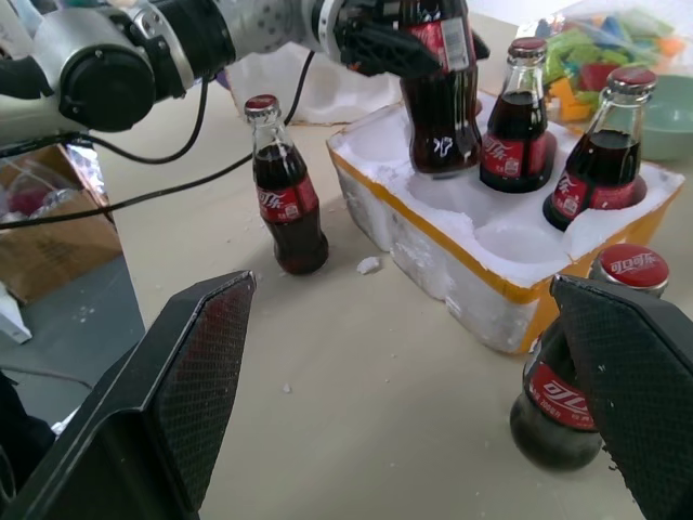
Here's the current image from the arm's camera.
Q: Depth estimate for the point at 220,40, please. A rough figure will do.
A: 32 centimetres
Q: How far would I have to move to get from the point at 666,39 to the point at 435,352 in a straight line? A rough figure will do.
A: 55 centimetres
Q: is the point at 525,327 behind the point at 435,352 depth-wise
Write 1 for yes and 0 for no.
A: 0
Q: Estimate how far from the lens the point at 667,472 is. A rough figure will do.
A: 6 centimetres
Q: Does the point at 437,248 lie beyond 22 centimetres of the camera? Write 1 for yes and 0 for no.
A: 1
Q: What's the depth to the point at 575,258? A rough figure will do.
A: 27 centimetres
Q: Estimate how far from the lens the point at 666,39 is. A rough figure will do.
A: 56 centimetres
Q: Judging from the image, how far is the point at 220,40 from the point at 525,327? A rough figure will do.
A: 31 centimetres
